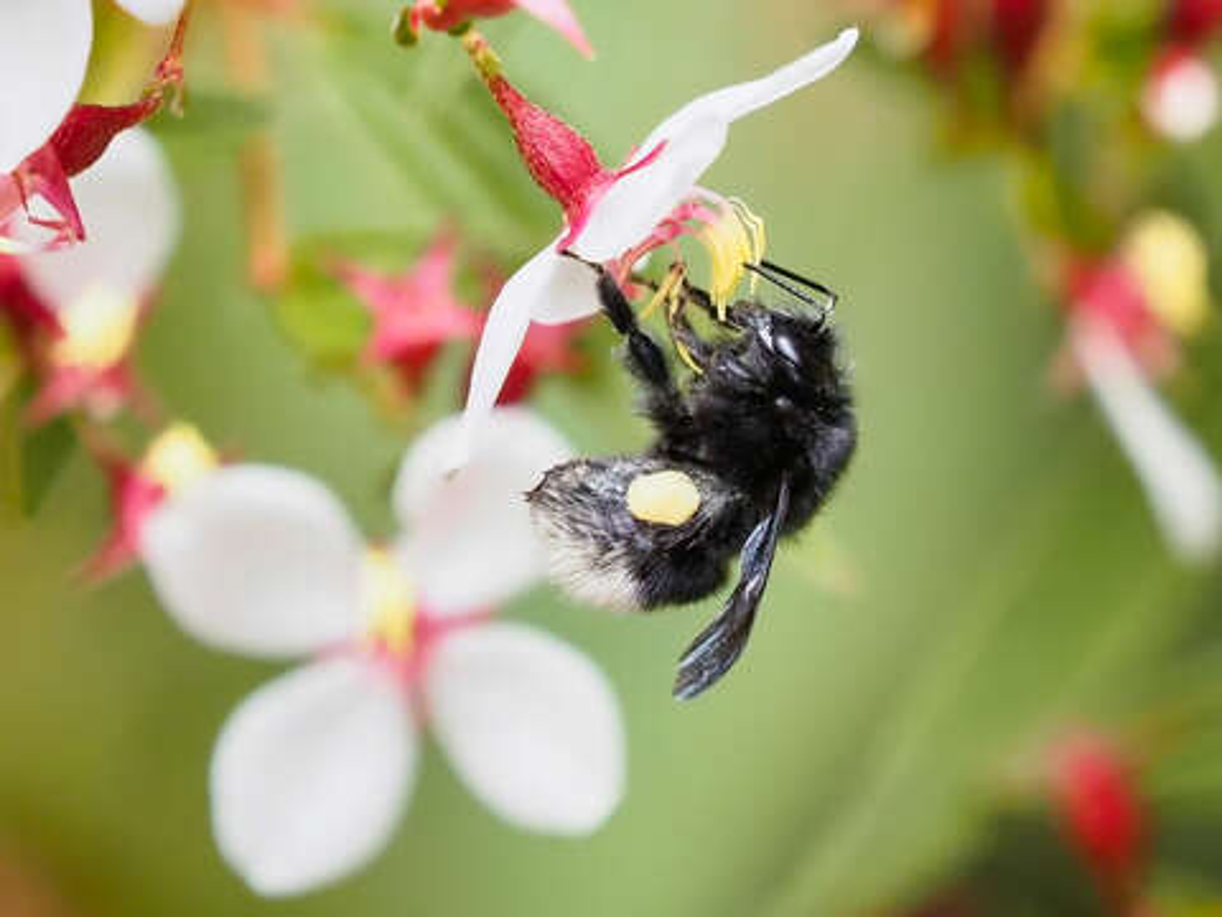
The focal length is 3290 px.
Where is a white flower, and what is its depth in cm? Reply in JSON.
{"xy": [385, 655], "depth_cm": 16.0}
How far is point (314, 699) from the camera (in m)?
0.157
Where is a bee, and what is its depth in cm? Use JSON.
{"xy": [706, 464], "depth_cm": 13.6}
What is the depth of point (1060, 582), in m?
0.204
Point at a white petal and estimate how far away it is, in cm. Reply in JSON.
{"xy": [693, 151], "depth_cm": 11.7}
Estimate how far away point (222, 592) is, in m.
0.152
